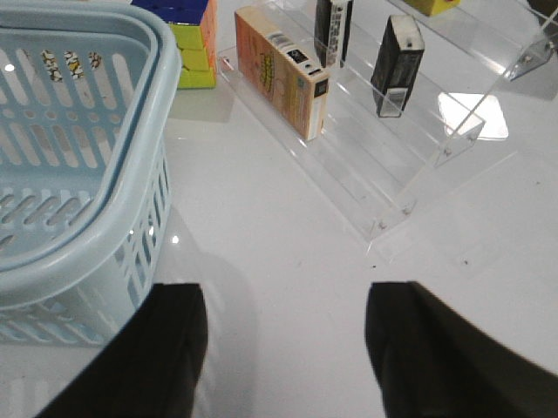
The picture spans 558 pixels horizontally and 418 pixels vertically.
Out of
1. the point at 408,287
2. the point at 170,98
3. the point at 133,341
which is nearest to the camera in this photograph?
the point at 133,341

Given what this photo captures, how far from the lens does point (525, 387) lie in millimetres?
71

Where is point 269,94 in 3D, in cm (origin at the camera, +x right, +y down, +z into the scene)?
(-0.8, -12.6, 51.9)

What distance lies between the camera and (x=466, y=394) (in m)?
0.075

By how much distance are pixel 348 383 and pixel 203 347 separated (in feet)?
0.891

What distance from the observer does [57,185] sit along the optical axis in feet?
1.442

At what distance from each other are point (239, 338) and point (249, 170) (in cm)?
18.6

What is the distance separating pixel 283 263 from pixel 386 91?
0.185m

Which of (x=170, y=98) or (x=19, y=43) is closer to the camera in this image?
(x=170, y=98)

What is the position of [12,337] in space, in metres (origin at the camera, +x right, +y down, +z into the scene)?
(-0.201, 0.106, 0.330)

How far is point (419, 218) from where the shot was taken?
440mm

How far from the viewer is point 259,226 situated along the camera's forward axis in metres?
0.429

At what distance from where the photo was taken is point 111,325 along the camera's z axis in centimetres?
31.1

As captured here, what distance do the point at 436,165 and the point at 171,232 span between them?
0.840 feet

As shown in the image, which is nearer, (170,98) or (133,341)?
(133,341)

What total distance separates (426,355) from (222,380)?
0.290 metres

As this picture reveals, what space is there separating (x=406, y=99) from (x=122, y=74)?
251 millimetres

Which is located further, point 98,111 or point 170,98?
point 98,111

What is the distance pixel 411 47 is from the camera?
0.358 metres

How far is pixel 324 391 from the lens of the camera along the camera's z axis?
0.340m

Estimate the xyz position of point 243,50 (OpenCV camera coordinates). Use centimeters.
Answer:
(-4.0, -18.2, 52.6)

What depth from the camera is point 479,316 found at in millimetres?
378

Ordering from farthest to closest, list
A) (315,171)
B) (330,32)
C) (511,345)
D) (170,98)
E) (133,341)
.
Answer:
(315,171), (330,32), (511,345), (170,98), (133,341)
